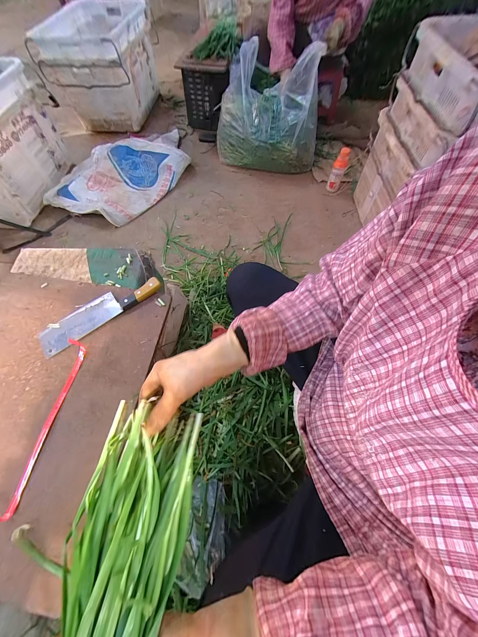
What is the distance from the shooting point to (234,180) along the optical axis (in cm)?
124.2

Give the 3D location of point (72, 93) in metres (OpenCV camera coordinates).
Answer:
(-0.937, -1.267, 1.264)

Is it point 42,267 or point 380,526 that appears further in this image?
point 42,267

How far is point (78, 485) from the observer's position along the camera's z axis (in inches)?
14.43

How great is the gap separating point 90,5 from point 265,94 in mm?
1126

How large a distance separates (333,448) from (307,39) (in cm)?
173.1

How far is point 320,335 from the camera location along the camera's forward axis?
360 millimetres

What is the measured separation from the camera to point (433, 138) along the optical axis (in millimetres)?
636

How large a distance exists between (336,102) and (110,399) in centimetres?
189.7

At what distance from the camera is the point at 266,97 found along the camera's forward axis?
41.81 inches

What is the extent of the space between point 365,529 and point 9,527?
525mm

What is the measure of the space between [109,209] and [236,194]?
0.642 meters

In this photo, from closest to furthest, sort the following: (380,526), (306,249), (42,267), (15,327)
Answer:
(380,526) → (15,327) → (42,267) → (306,249)

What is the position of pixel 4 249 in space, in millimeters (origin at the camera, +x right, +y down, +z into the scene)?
(-1106, -328, 1059)

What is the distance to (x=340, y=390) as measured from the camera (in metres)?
0.343

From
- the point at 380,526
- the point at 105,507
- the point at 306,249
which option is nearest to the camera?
the point at 105,507

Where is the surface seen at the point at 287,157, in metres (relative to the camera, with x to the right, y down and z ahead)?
(0.245, -0.816, 1.138)

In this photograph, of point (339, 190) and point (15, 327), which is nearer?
point (15, 327)

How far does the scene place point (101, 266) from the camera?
0.567 m

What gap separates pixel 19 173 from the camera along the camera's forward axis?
102.1 cm

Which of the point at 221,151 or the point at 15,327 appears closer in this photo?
the point at 15,327

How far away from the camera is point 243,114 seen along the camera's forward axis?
42.91 inches

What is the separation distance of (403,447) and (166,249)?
1076mm
